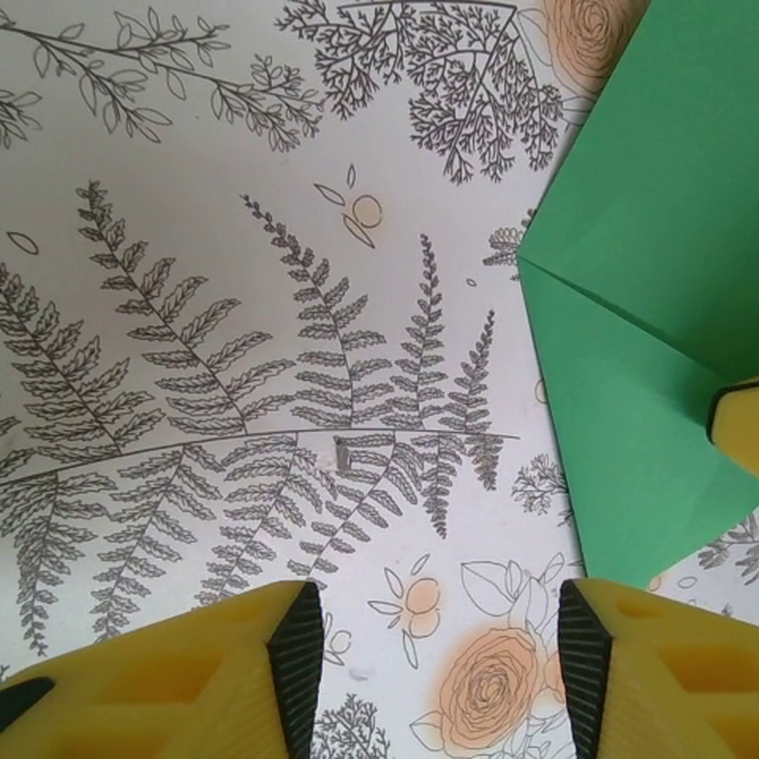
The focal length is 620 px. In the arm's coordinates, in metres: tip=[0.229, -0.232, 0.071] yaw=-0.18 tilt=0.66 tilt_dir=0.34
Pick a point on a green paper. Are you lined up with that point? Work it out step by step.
Green paper: at (709, 206)
Where the gripper would land if lowered vertically: (297, 502)
Gap right in the image ≈ 0.117 m
Gap up in the image ≈ 0.070 m
Image right, in the arm's axes = (cos(yaw), sin(yaw)) = (cos(-0.18), sin(-0.18)) = (0.984, -0.179)
Image up, in the arm's axes = (-sin(yaw), cos(yaw)) = (0.179, 0.984)
Move = gap right × image right + gap up × image up = 0.117 × (0.984, -0.179) + 0.070 × (0.179, 0.984) = (0.128, 0.048) m
Target = tip + move = (0.229, -0.232) + (0.128, 0.048) = (0.357, -0.184) m
Distance to move = √(0.128² + 0.048²) = 0.137 m
Lined up (within 0.02 m)? 0.137 ≥ 0.02, so no
